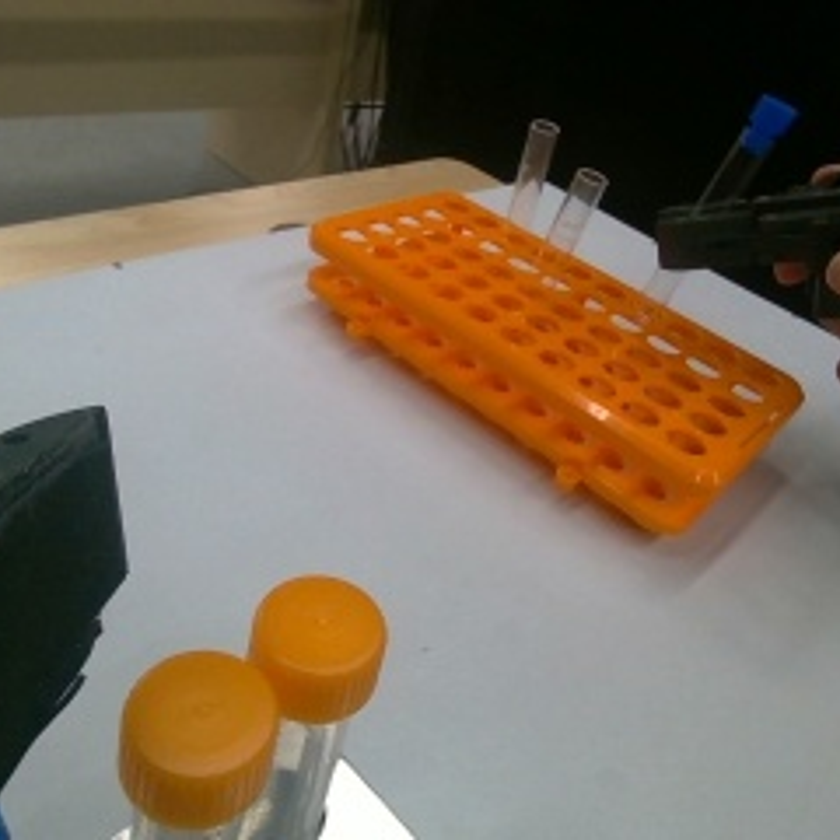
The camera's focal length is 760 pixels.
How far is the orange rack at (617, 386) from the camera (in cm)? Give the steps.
True span ≈ 24.0 cm
Edges: (313, 229), (741, 467)
Span in the image = √((741 - 313)² + (467 - 229)²) = 490 px
Depth = focal length · true span / span in the image = 760 · 24.0 / 490 = 37.2 cm
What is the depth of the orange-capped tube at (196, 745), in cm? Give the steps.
True span ≈ 2.0 cm
Edges: (120, 745), (274, 745)
Span in the image = 274 - 120 = 154 px
Depth = focal length · true span / span in the image = 760 · 2.0 / 154 = 9.9 cm
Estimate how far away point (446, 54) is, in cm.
148.6
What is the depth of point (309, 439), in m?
0.345
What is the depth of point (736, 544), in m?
0.347
